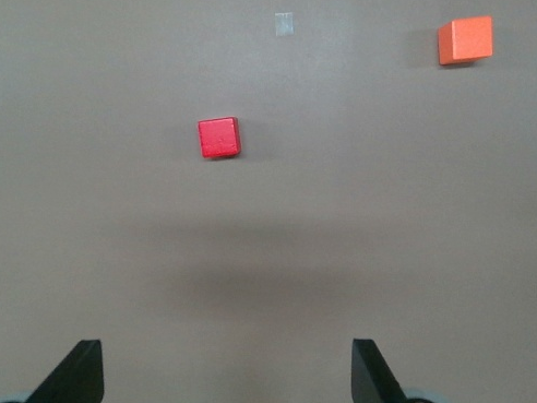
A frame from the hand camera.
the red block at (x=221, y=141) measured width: 5.3 cm
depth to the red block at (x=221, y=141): 57.0 cm
